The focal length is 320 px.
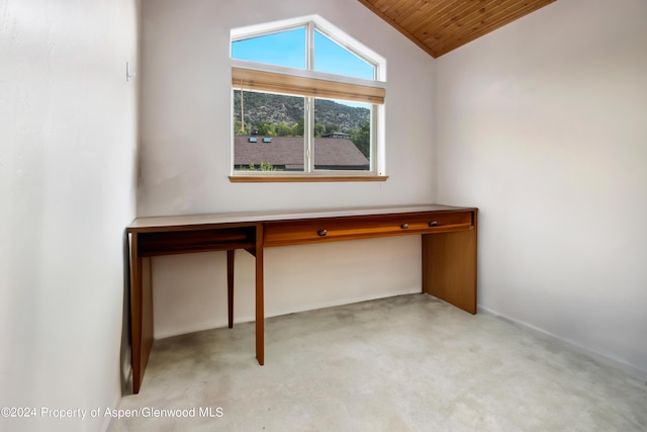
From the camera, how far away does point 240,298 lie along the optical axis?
237cm

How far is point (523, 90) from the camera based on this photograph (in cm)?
221

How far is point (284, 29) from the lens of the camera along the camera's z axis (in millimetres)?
2502

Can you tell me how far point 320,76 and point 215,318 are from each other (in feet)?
6.45

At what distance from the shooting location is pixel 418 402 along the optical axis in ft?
4.87

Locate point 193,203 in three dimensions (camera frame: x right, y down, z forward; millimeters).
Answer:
(-875, -82, 2178)

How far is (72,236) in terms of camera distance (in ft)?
2.95

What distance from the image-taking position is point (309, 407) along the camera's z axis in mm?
1456

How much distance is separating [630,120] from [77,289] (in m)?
2.55

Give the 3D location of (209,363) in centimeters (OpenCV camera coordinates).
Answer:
(-64, 83, 182)

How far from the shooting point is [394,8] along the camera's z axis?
102 inches

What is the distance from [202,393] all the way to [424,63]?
2983 mm

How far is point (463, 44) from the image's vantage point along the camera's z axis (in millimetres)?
2629

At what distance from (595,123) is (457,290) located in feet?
4.80

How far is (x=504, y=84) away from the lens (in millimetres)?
2332

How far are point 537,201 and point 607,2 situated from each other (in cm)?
115

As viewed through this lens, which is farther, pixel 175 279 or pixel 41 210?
pixel 175 279

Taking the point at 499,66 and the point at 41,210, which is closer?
the point at 41,210

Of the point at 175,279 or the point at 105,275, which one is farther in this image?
the point at 175,279

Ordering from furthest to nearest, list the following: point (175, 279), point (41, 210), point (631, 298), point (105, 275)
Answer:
point (175, 279)
point (631, 298)
point (105, 275)
point (41, 210)

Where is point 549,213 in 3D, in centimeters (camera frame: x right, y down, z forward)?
(146, -1, 209)

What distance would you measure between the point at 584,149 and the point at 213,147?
2306 millimetres

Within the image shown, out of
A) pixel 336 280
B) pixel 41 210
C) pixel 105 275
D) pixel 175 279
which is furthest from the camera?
pixel 336 280
